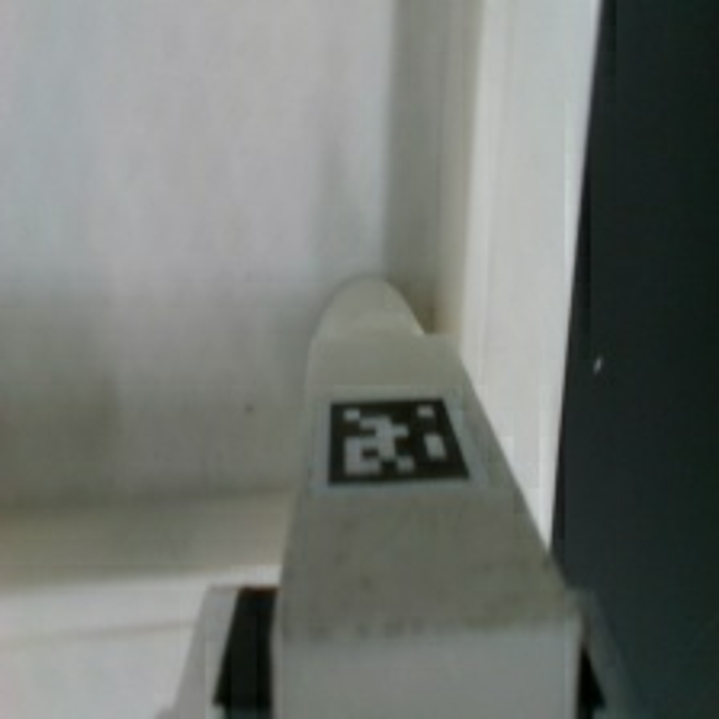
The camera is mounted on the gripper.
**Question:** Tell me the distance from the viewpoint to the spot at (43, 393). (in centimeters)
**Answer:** 13.3 centimeters.

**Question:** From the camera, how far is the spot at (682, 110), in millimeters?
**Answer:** 150 millimeters.

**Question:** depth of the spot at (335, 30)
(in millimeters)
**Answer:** 129 millimeters.

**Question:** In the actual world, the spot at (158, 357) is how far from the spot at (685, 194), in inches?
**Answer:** 6.2 inches.

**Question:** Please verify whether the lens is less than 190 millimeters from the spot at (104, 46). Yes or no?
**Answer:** Yes.

